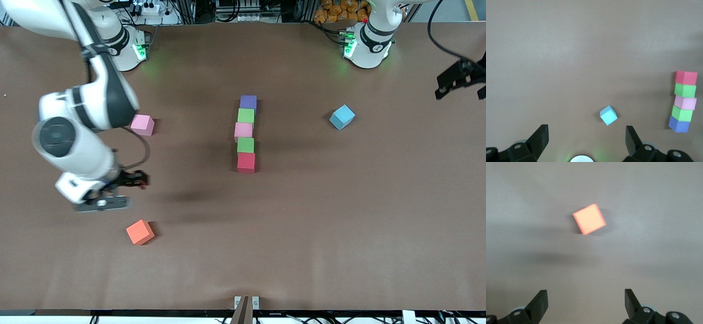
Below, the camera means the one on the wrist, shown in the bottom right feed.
[INFO] true width of the orange block at (589, 218): 6.5 cm
[INFO] measured depth of the orange block at (589, 218): 33.0 cm
